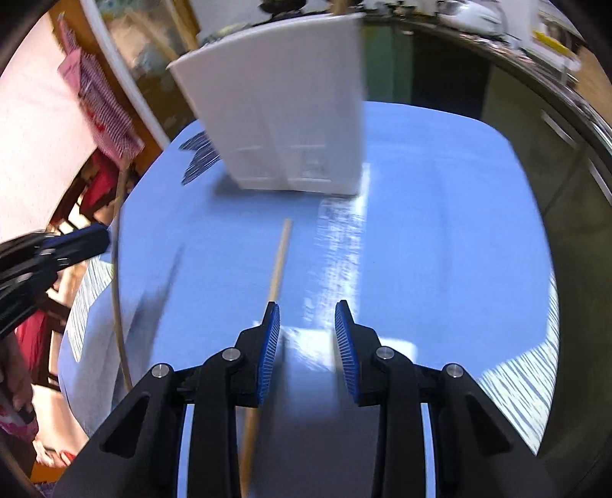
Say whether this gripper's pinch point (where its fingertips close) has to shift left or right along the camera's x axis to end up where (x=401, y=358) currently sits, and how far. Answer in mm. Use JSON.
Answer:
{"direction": "right", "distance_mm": 34}

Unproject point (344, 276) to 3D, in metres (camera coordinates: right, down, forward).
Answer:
(0.031, 0.018, 0.180)

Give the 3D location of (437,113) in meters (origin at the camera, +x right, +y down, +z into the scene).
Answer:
(0.200, -0.208, 0.266)

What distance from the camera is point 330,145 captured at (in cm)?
16.7

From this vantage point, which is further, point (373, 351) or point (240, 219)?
point (240, 219)

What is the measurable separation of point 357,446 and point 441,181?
245 millimetres

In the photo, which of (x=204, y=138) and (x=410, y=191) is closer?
(x=410, y=191)

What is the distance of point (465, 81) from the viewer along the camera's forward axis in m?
0.527

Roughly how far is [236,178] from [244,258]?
91mm

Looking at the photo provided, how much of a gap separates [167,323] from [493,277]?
29.3cm

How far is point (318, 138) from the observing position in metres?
0.163

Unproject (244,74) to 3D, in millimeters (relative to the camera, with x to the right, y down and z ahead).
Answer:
(-40, -119, 121)

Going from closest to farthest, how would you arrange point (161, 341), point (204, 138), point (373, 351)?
point (373, 351) → point (161, 341) → point (204, 138)

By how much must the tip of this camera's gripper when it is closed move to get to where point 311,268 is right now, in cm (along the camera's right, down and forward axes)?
(0.5, -2.4, 5.9)

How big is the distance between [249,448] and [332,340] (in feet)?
0.349

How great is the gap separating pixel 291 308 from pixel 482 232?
18.3 cm

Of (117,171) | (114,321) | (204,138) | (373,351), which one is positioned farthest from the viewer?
(117,171)

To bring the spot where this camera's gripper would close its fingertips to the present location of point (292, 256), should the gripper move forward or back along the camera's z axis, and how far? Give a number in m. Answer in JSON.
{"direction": "forward", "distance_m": 0.068}

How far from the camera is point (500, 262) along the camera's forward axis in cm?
15.3

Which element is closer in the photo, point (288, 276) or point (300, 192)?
point (288, 276)

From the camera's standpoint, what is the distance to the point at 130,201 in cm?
31.2

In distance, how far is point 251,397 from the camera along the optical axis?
0.212 ft

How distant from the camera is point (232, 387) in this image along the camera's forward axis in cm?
6.6

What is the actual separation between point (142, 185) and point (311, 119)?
1.102ft

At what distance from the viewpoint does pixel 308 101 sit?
0.135 metres

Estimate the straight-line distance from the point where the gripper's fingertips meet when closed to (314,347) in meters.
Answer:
0.042

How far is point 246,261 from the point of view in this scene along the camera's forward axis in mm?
204
